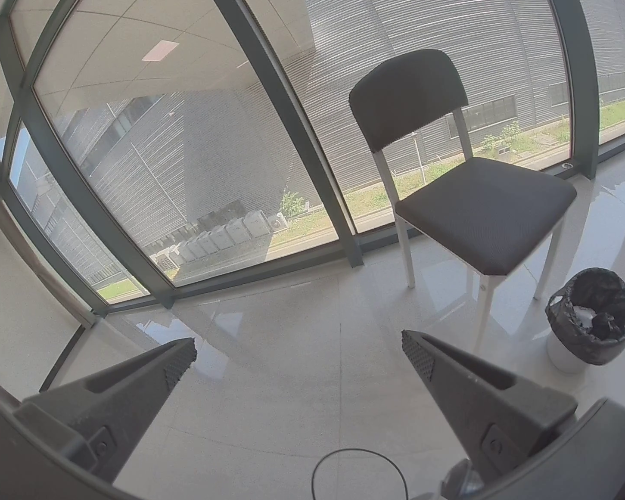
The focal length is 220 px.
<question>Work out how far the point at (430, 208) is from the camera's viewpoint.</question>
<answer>About 53.8cm from the camera.</answer>
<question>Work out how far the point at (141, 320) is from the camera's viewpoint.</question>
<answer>About 150.4cm from the camera.</answer>
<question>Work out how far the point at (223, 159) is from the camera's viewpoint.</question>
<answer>About 94.0cm from the camera.</answer>
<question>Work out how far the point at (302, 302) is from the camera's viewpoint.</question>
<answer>About 108.7cm from the camera.</answer>
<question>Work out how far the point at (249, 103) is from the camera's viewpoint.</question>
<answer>About 77.9cm from the camera.</answer>
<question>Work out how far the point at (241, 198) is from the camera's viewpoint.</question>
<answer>About 107.3cm from the camera.</answer>
